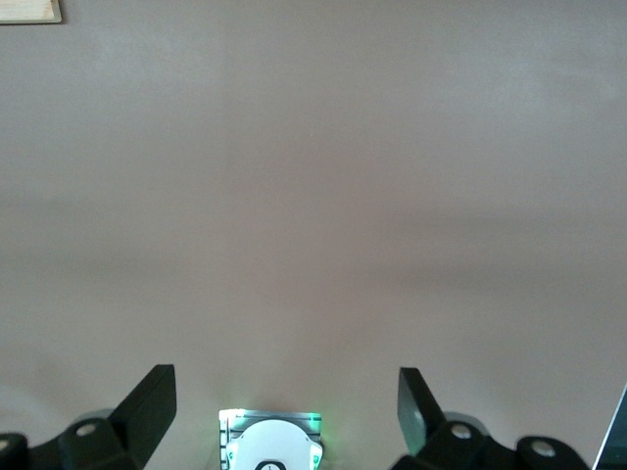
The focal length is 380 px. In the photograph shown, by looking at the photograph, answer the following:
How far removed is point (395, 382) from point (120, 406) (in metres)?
0.672

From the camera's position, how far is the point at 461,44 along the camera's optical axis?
53.1cm

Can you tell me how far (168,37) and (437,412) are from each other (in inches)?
22.78

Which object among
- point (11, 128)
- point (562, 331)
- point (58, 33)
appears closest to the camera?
point (58, 33)

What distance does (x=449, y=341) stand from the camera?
68.7 cm

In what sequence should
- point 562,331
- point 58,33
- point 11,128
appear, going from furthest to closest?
point 562,331, point 11,128, point 58,33

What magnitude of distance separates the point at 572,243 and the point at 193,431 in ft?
2.557

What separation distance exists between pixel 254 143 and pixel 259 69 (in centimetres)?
10.5

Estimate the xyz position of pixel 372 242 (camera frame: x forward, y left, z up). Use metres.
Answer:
(0.625, -0.093, -0.009)

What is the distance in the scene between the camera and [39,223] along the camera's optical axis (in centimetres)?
60.6

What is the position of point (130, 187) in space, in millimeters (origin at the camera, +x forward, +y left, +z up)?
(590, 289, 77)

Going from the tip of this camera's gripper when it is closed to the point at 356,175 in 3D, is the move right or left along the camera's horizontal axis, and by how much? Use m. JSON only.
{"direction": "right", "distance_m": 0.073}

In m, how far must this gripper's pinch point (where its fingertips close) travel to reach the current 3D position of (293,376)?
0.581

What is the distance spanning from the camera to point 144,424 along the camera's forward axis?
0.122m

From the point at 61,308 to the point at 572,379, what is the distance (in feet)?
3.114

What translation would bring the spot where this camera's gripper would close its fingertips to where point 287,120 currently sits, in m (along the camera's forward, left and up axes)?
(0.398, 0.031, 0.231)

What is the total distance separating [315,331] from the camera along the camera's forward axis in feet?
2.220

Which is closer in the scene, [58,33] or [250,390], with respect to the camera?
[58,33]

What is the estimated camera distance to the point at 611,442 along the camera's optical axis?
0.842 meters

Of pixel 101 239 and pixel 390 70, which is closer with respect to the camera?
pixel 390 70

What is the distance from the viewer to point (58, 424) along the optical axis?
2.417 ft

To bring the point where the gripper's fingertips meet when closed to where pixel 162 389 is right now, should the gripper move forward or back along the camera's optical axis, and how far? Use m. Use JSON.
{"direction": "back", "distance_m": 0.028}

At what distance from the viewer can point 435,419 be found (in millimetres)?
113

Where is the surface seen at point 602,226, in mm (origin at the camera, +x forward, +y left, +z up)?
(621, -475, 16)

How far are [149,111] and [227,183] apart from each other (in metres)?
0.153

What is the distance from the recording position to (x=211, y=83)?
543 mm

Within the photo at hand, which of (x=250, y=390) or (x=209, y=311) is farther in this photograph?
(x=250, y=390)
